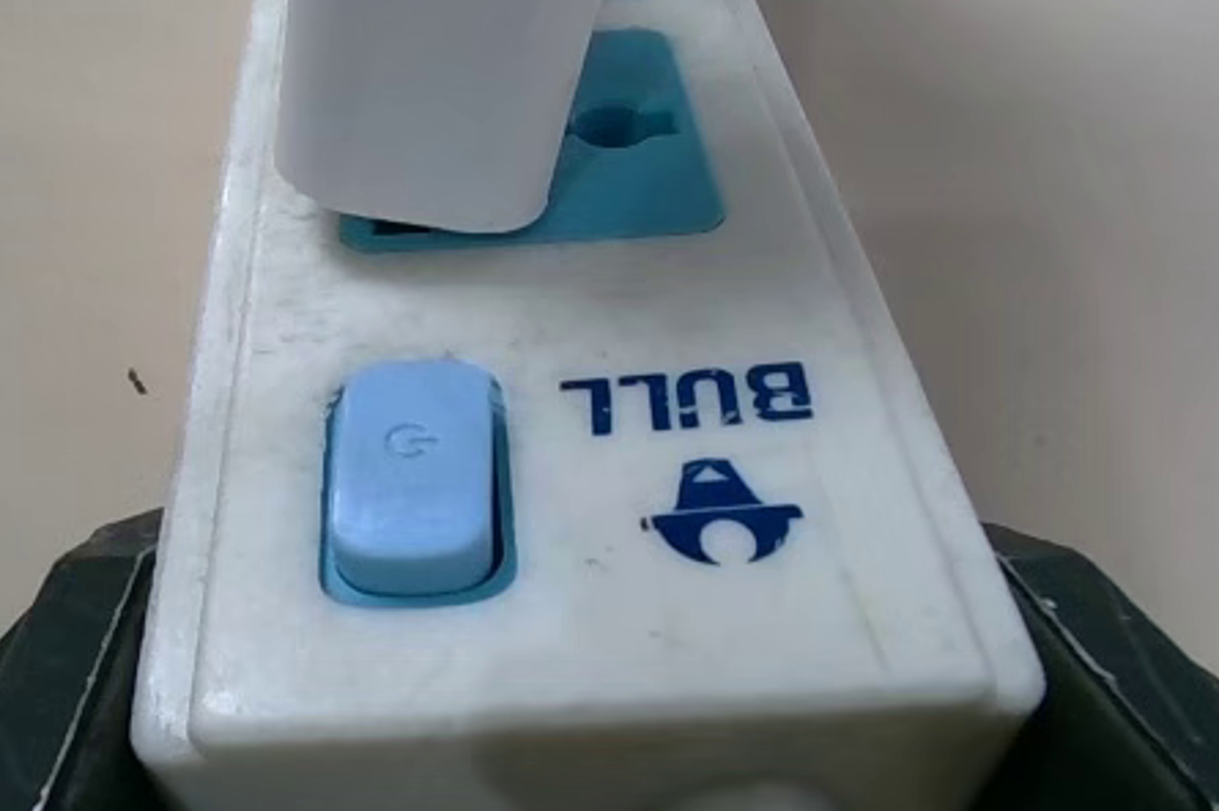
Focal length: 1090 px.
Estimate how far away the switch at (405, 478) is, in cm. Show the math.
Real size ≈ 1.0 cm
Endpoints: (330, 478), (494, 478)
Size in pixels = 494 - 330 = 164 px
Depth = focal length × real size / size in pixels = 1090 × 1.0 / 164 = 6.6 cm
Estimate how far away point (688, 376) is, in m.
0.077
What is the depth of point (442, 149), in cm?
7.9
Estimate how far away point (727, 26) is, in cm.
10.5
